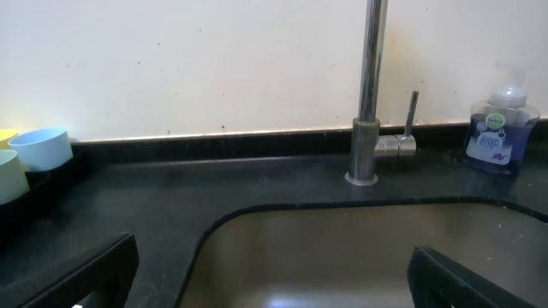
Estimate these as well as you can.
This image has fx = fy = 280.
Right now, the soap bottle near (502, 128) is 15.5 inches from the gripper tips.
